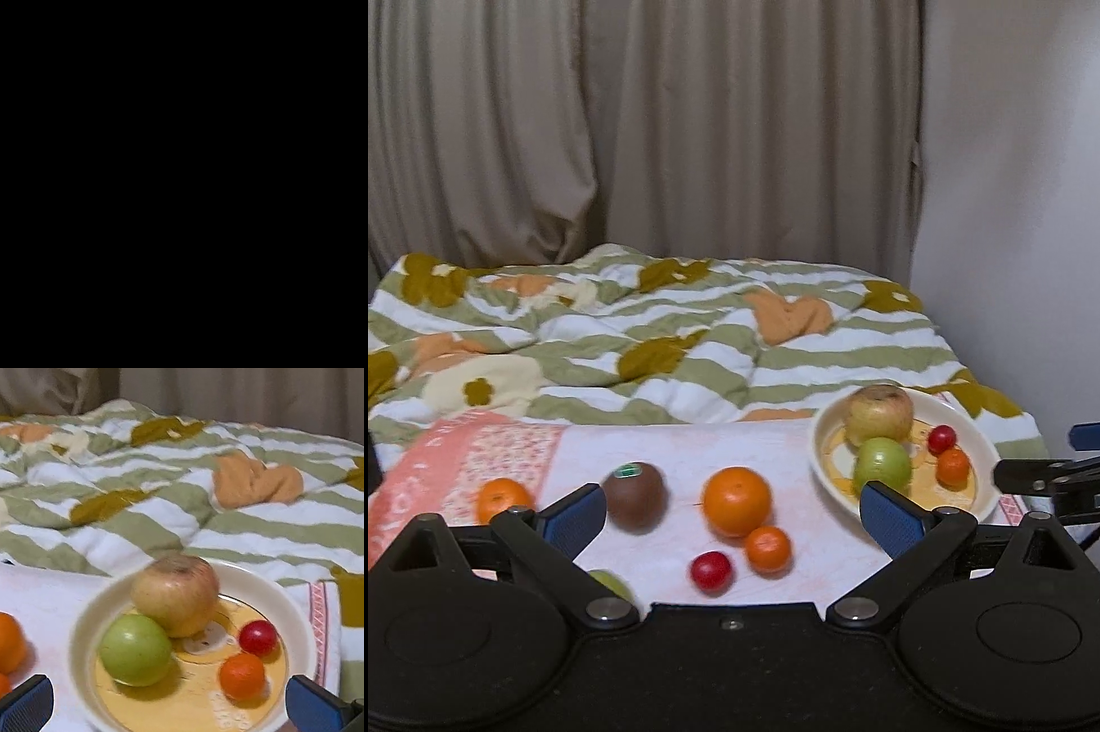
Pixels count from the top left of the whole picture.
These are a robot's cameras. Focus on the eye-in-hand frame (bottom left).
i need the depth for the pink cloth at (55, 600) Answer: The distance between the lens and the pink cloth at (55, 600) is 40.1 centimetres.
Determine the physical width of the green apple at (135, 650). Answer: Side to side, the width of the green apple at (135, 650) is about 5.3 centimetres.
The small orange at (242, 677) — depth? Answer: The camera is separated from the small orange at (242, 677) by 28.1 centimetres.
